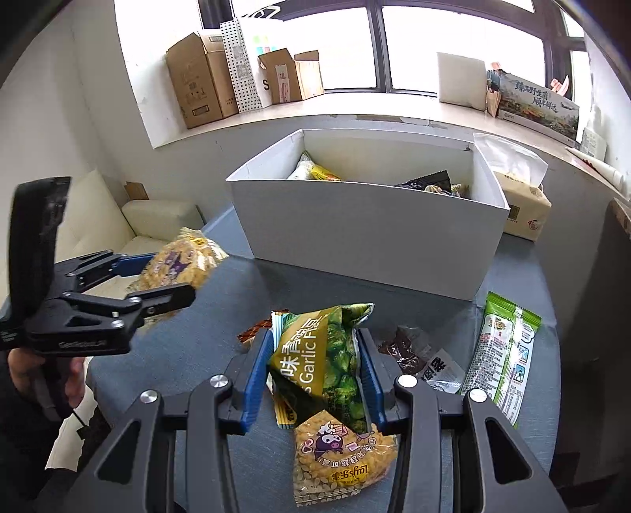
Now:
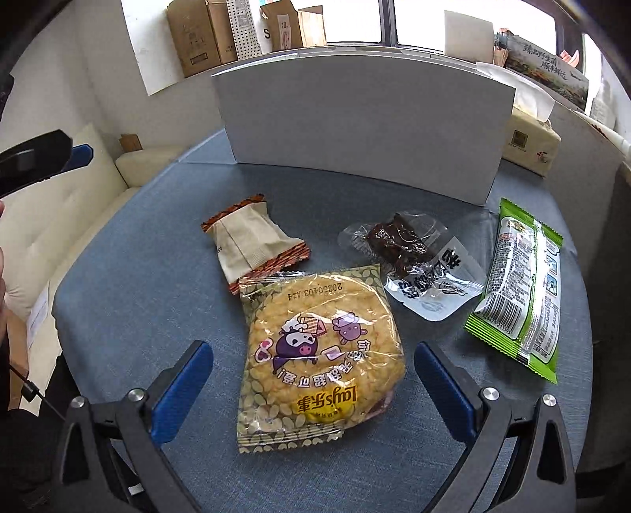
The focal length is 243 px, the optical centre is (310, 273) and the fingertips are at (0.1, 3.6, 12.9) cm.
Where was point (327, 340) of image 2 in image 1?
[349, 438]
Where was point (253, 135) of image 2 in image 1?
[270, 239]
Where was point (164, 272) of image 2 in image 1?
[205, 370]
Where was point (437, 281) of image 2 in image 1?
[425, 383]
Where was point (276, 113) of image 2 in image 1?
[291, 224]
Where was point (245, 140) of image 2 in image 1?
[262, 241]
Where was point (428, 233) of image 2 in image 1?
[421, 347]
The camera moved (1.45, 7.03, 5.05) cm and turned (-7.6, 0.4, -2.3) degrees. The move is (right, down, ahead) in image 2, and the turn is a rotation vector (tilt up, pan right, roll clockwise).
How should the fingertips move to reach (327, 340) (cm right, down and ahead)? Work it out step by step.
Same point in image 1: (349, 438)
Lens distortion: too large to triangulate
Depth by eye ~ 11.1 cm
Right of the camera = (x - centre x) * depth / focal length = (327 - 310) * 11.1 / 243 = 0.8 cm
Down from the camera = (y - centre y) * depth / focal length = (340 - 273) * 11.1 / 243 = 3.1 cm
From the fingertips = (right, down, depth) - fingertips = (0.8, 3.1, 11.1) - (0.1, 3.6, 12.9) = (0.7, -0.5, -1.8) cm
Would closing now pinch that exact spot? yes
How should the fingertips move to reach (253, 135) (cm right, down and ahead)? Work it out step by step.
Same point in image 1: (270, 239)
Lens distortion: too large to triangulate
Depth by eye ~ 23.0 cm
Right of the camera ~ -6.3 cm
Down from the camera ~ -15.1 cm
From the fingertips = (right, down, depth) - fingertips = (-6.3, -15.1, 23.0) - (0.1, 3.6, 12.9) = (-6.4, -18.7, 10.1) cm
Would closing now pinch that exact spot? no
